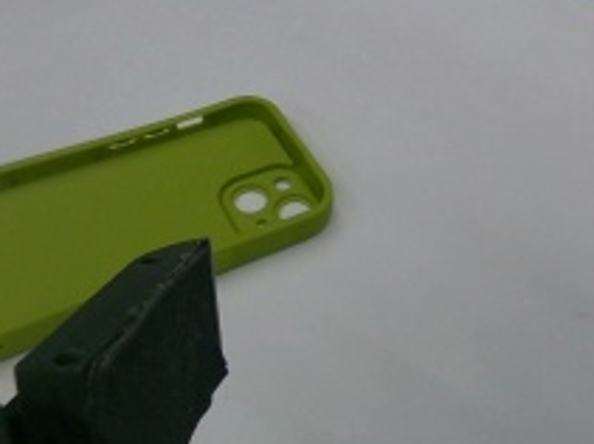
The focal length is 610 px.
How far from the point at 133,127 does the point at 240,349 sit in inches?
4.79

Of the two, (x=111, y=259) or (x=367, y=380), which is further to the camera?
(x=111, y=259)

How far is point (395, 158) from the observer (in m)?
0.264

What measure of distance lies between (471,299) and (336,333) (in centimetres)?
5.1

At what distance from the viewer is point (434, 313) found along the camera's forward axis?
8.39 inches

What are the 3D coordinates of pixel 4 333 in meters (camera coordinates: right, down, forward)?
(-0.090, 0.035, 0.207)

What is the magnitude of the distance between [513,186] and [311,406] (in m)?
0.128

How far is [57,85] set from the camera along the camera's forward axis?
300 millimetres

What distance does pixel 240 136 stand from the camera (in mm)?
271

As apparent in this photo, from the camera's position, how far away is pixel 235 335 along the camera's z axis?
0.212m

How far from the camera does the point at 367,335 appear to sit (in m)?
0.209

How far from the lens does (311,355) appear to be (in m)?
0.205

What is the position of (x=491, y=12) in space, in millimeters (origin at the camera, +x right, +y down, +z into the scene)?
(111, -120, 338)

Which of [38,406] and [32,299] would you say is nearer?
[38,406]

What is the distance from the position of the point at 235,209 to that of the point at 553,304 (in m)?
0.126

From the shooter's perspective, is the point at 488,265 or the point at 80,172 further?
the point at 80,172

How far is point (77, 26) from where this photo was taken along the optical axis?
1.082ft

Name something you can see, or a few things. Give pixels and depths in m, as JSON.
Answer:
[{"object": "case", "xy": [85, 234], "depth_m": 0.239}]
